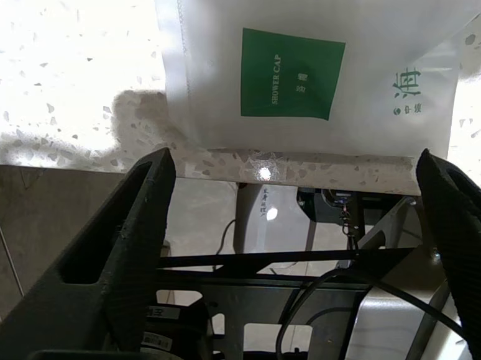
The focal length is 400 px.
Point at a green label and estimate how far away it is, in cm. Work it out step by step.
Pixel: (290, 63)
Endpoints: (241, 72), (338, 77)
Span in the image = √((338 - 241)² + (77 - 72)²) = 97 px
True span ≈ 3.1 cm
Depth = focal length · true span / span in the image = 400 · 3.1 / 97 = 12.8 cm
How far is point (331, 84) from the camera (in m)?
0.129
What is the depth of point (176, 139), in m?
0.151
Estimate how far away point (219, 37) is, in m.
0.125
